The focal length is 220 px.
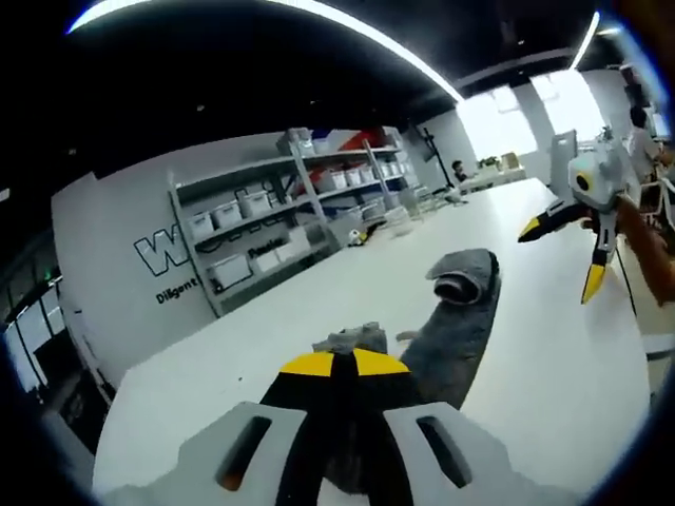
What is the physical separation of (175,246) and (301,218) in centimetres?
176.3

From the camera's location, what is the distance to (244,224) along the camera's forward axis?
6.783 feet

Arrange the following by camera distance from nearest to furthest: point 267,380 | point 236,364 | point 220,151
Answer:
point 267,380 → point 236,364 → point 220,151

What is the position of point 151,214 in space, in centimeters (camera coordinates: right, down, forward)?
(-215.7, -43.0, 182.5)

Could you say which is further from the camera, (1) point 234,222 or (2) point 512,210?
(1) point 234,222

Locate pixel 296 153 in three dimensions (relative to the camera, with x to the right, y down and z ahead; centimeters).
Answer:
(-53.7, -119.0, 247.0)

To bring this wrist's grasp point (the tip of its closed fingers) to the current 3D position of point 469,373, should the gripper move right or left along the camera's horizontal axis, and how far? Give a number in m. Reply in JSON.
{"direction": "right", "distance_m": 0.134}

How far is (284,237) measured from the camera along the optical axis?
9.769 feet

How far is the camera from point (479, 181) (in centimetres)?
251.2

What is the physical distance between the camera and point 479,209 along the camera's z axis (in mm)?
951

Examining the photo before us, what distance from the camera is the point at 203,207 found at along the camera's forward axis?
2.280 metres

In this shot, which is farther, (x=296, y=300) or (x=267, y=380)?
(x=296, y=300)

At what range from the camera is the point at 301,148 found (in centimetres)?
266.4

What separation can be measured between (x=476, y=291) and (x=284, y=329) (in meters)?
0.442

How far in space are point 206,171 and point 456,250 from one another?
2909 millimetres

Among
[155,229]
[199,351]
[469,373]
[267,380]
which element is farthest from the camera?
[155,229]

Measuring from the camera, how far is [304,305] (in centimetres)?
65.7

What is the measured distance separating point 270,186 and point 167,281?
1890mm

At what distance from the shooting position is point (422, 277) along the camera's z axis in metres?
0.510

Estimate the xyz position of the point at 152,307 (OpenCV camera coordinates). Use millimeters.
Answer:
(-2024, 587, 1699)

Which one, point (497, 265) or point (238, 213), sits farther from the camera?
point (238, 213)

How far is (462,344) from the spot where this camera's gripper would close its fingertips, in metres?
0.179

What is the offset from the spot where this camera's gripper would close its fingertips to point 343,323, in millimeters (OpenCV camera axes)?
(6, 97, 328)

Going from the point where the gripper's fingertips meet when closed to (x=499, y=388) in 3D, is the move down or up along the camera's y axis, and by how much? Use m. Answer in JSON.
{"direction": "down", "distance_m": 0.086}

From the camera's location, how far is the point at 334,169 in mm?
3842

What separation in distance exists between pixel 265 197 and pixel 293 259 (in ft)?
2.476

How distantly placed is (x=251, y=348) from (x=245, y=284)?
1.734 meters
